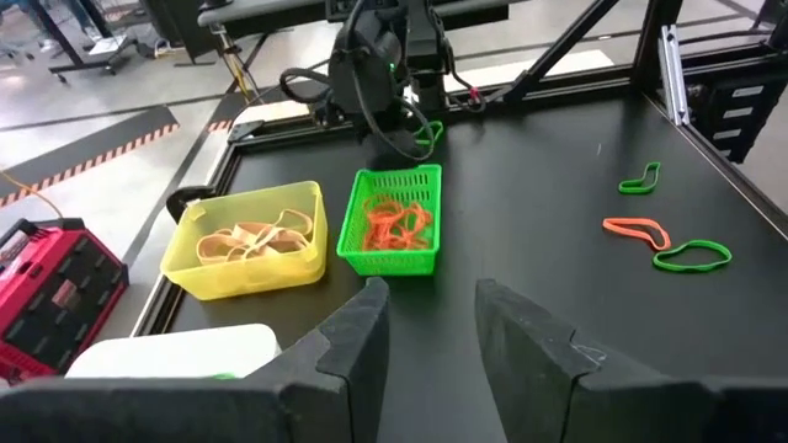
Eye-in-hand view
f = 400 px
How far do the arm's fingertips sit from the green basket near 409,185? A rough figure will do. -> 43 cm
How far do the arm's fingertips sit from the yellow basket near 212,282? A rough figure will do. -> 43 cm
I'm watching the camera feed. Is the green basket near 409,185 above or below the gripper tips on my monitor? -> above
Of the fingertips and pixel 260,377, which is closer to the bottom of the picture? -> pixel 260,377
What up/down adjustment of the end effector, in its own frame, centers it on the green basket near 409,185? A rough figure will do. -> down 8 cm
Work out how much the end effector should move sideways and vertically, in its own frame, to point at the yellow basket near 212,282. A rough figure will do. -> left 23 cm, then down 17 cm
